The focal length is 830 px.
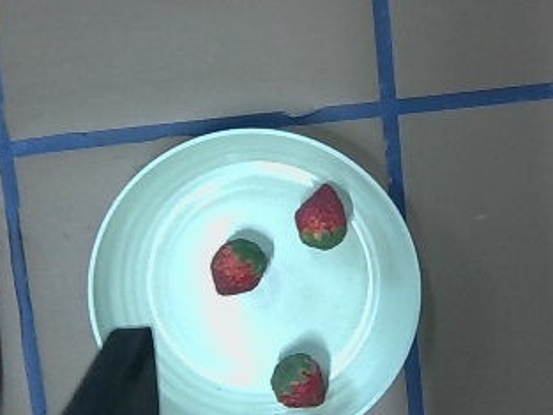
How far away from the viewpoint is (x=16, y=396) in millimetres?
552

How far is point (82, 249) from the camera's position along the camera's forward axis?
53.0cm

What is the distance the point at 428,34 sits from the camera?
485 millimetres

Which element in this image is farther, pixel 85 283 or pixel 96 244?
pixel 85 283

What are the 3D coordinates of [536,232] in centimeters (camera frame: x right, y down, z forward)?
(16.0, 1.5, 50.1)

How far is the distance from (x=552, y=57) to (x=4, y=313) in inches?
14.77

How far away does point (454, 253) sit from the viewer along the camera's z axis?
20.03 inches

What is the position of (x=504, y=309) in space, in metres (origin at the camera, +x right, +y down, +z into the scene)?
(0.142, 0.064, 0.512)

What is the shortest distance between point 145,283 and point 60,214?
0.07 meters

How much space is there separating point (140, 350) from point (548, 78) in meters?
0.40

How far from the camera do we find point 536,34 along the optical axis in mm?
479

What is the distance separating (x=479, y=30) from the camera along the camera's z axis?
0.48 meters

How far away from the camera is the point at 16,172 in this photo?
525mm

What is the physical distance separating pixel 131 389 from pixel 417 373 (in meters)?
0.41

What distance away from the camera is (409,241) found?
0.48 meters

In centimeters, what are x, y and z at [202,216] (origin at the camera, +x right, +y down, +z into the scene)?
(-4.5, 0.5, 51.0)

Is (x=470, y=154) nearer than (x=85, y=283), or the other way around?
(x=470, y=154)

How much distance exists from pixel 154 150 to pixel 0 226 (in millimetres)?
108

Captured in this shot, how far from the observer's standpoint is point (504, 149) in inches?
19.45

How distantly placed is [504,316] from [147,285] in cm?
22.2

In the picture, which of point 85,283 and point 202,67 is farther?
point 85,283
